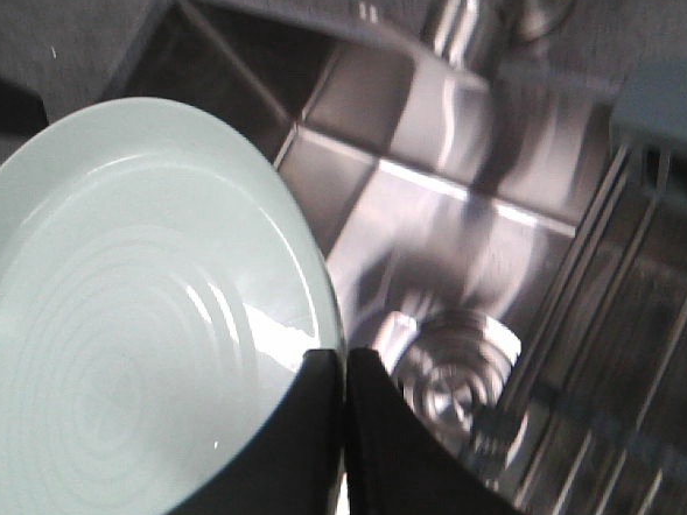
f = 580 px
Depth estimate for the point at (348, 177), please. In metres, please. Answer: about 0.582 m
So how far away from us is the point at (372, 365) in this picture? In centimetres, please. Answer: about 10.8 cm
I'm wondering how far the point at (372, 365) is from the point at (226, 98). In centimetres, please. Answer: about 48.9 cm
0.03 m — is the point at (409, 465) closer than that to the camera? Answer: no
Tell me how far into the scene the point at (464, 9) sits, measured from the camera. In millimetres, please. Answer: about 261 mm
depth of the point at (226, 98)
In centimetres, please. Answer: about 55.1 cm
